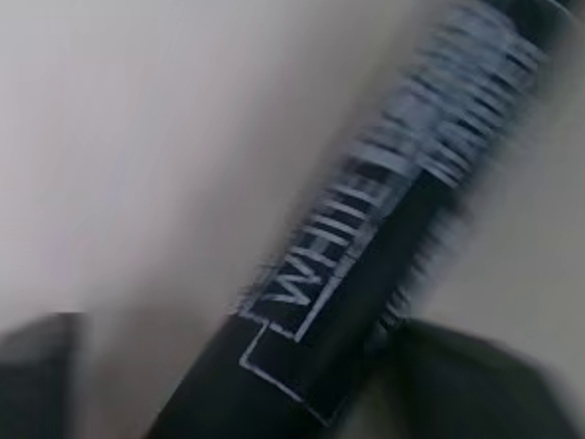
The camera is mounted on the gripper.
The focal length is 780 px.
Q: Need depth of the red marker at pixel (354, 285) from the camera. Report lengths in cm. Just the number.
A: 9.0
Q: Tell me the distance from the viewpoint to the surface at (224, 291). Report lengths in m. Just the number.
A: 0.099
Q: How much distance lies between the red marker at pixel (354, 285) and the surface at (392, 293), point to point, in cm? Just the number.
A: 0.5
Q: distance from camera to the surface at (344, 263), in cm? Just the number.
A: 9.0
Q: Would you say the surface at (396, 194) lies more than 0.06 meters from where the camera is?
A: Yes
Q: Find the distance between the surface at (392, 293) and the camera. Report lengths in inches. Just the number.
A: 3.6
